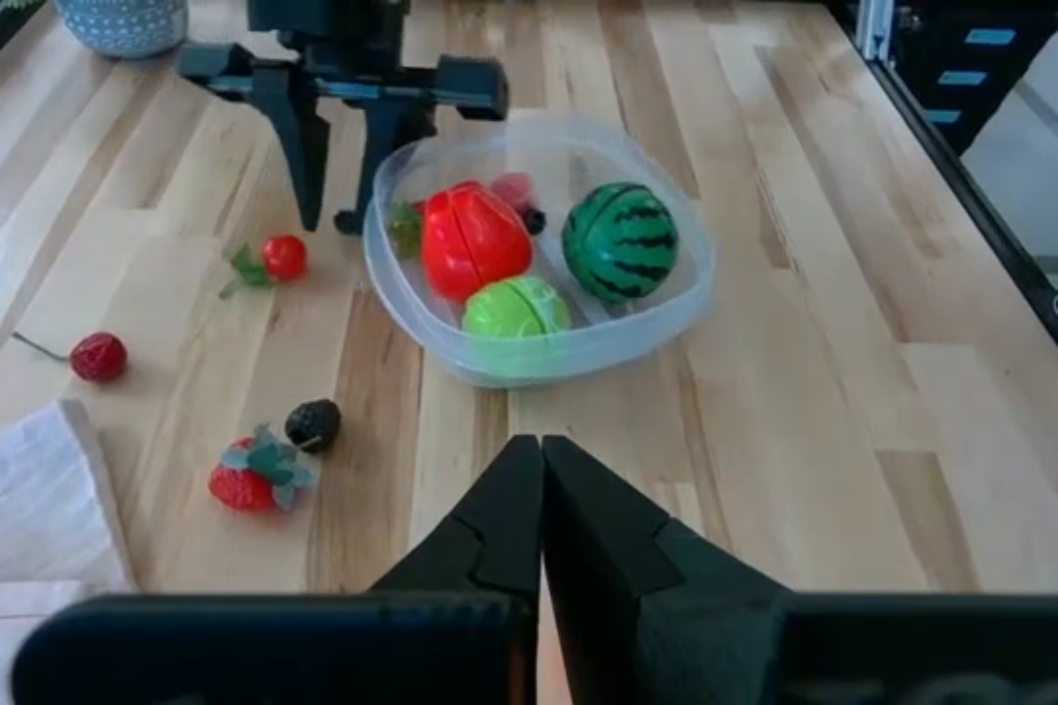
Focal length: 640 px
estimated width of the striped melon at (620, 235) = 57 millimetres
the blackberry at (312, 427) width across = 25 millimetres
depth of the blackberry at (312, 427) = 293 millimetres
